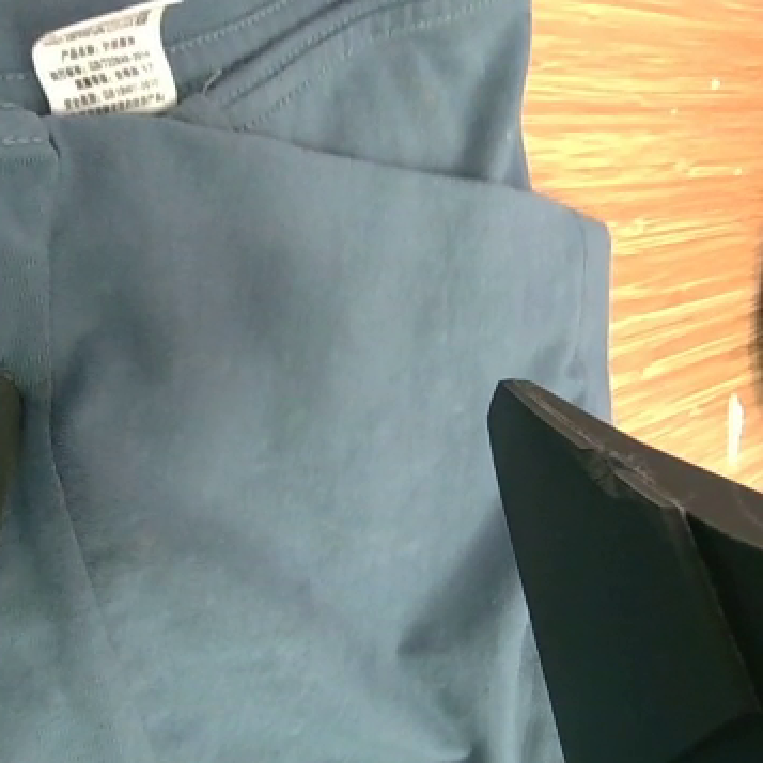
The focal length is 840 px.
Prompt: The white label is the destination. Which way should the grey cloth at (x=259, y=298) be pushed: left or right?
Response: left

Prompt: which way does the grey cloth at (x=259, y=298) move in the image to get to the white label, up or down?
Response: up

